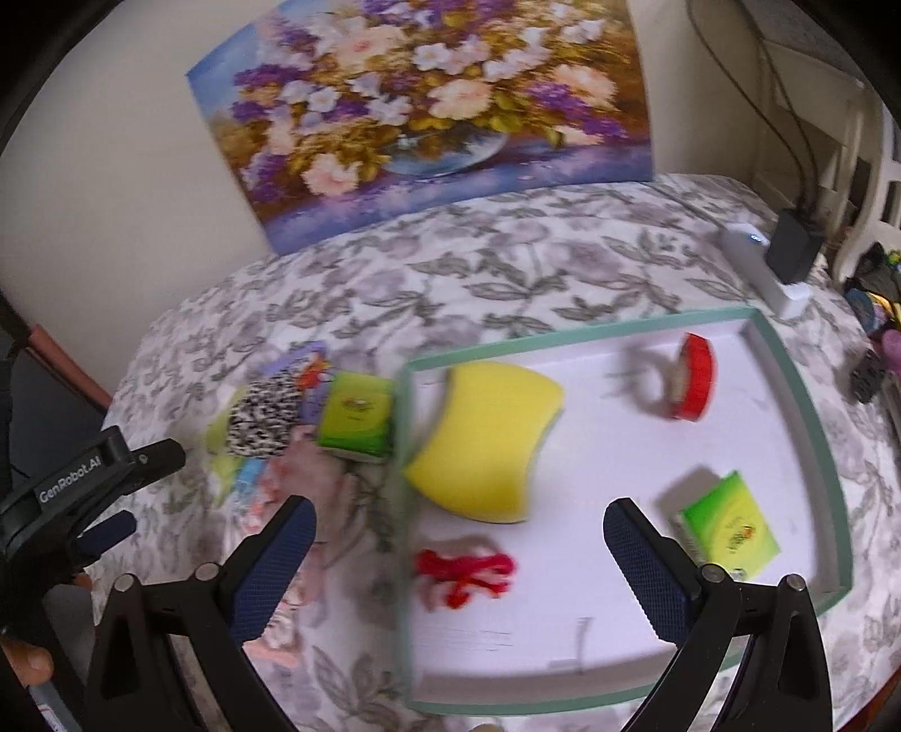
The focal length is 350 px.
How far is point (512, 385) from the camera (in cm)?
21.5
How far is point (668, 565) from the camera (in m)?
0.07
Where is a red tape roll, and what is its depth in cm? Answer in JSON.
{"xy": [696, 369], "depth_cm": 16.3}
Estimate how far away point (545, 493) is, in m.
0.20
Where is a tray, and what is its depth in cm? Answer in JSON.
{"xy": [570, 639], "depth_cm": 15.5}
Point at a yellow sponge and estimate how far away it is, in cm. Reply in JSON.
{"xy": [473, 463], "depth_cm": 19.6}
